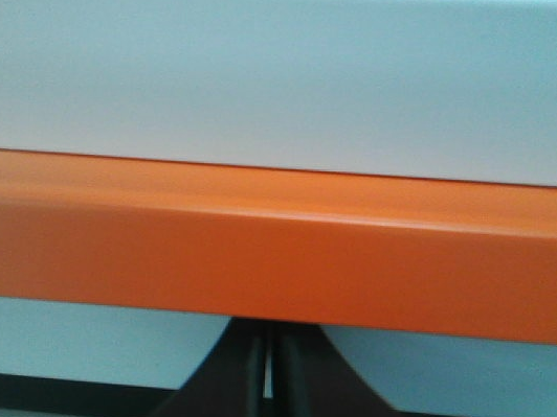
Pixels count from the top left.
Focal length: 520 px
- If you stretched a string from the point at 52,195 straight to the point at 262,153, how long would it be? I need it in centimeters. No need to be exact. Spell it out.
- four centimetres
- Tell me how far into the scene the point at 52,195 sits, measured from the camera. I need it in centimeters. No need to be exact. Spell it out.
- nine centimetres
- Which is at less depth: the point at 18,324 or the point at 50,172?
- the point at 50,172
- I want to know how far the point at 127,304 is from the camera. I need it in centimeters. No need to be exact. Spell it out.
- nine centimetres
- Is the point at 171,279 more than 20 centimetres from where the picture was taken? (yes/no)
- no
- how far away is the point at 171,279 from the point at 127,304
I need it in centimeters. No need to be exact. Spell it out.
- one centimetre
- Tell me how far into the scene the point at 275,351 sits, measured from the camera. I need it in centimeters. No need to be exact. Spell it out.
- ten centimetres
